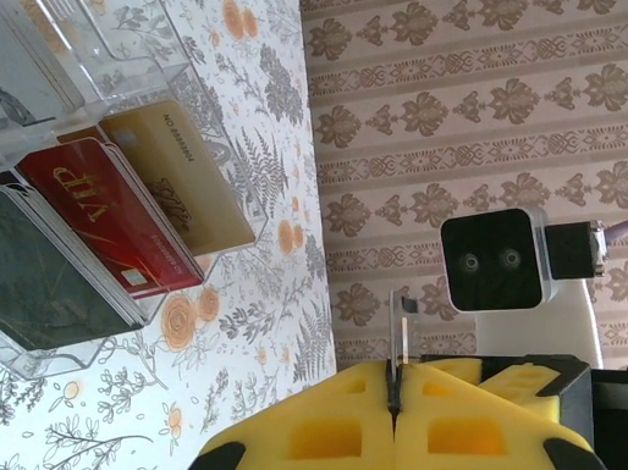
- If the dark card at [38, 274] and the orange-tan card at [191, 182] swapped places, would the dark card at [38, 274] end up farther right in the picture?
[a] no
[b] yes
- b
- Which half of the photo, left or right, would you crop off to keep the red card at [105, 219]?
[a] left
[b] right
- b
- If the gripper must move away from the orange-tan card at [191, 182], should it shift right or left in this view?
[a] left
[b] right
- b
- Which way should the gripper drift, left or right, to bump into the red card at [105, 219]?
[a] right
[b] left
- b
